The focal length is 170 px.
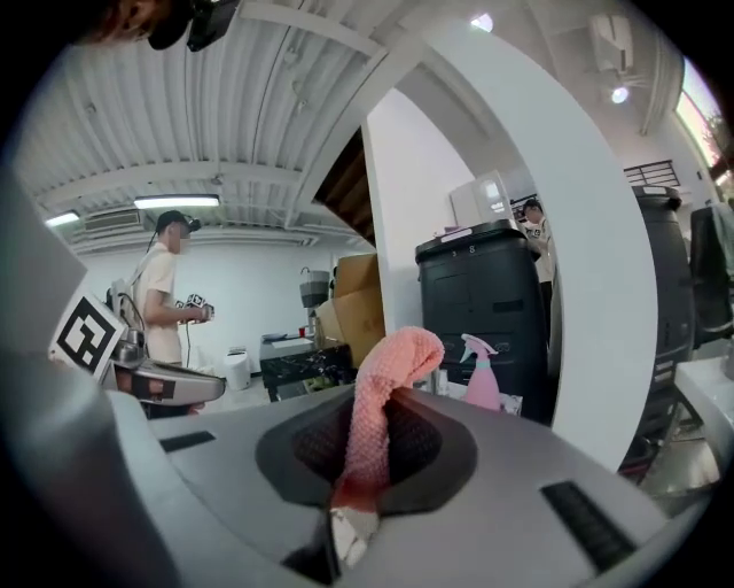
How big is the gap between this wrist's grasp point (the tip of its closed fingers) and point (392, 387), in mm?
26

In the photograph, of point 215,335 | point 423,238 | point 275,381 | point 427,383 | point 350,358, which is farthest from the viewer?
point 215,335

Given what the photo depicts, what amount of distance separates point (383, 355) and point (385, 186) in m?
1.29

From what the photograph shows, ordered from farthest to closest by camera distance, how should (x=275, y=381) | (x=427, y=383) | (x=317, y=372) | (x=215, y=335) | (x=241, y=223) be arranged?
(x=241, y=223), (x=215, y=335), (x=317, y=372), (x=275, y=381), (x=427, y=383)

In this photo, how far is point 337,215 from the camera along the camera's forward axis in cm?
259.6

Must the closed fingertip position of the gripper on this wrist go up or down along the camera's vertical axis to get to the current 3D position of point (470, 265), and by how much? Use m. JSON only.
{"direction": "up", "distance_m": 0.191}

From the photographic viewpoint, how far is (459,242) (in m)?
0.66

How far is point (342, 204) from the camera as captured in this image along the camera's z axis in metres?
2.49

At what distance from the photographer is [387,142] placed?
118.0 cm

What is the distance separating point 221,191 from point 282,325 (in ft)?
8.30

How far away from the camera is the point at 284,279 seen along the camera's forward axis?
3.32m

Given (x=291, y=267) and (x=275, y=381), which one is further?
(x=291, y=267)

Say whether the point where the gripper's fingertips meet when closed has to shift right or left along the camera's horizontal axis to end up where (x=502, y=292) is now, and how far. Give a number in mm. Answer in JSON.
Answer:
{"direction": "right", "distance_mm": 524}

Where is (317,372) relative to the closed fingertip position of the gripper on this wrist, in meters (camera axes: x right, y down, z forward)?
(-0.286, 0.363, 0.803)

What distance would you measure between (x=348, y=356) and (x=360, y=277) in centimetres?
50.9

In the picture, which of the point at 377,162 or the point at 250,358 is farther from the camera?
the point at 250,358

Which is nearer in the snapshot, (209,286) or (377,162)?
(377,162)

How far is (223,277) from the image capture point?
2.63 meters

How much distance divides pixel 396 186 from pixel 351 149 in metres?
1.14

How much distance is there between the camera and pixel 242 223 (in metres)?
2.78

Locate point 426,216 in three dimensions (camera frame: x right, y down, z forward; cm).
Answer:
(47.4, -68.7, 132.1)

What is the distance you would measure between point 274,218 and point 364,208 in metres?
1.84

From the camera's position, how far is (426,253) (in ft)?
2.57

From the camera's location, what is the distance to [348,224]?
8.827 ft

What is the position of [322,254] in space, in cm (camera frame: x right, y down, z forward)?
(-107.9, -103.7, 388.1)

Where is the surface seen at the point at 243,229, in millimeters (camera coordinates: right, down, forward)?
(-2337, -1302, 2680)

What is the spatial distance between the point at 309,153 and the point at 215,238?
7.620 feet
